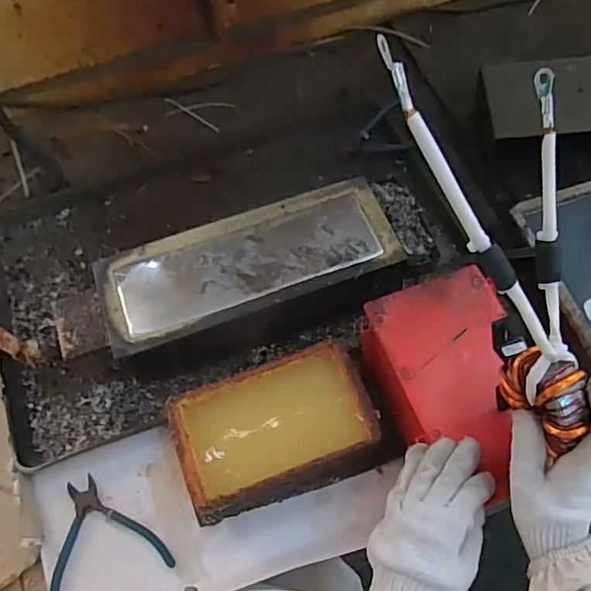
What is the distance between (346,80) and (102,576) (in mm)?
836

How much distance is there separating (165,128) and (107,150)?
0.310ft

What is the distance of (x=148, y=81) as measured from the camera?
1.029m

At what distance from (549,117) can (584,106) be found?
49.2cm

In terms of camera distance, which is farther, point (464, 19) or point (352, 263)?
point (464, 19)

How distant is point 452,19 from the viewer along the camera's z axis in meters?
1.052

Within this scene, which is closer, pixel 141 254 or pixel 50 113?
pixel 141 254

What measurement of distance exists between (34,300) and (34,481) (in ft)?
0.836

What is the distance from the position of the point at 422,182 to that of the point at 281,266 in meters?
0.276

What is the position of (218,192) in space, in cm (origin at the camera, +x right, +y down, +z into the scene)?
(-10.2, -13.7, 85.9)

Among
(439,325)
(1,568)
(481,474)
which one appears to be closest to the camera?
(481,474)

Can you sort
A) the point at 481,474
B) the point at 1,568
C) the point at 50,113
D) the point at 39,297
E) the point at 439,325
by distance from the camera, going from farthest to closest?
the point at 50,113
the point at 39,297
the point at 1,568
the point at 439,325
the point at 481,474

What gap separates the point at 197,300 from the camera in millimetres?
648

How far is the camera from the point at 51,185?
0.918 meters

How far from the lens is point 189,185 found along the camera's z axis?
2.867 ft

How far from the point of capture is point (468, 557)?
39.9cm

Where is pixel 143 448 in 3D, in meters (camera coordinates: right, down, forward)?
(-0.170, 0.181, 0.637)

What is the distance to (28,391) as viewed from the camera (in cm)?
70.1

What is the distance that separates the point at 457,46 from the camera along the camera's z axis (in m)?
1.012

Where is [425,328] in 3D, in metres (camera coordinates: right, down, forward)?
(0.135, 0.037, 0.552)

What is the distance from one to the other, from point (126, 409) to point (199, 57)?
639 mm

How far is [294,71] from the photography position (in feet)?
3.374

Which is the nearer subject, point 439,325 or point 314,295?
point 439,325
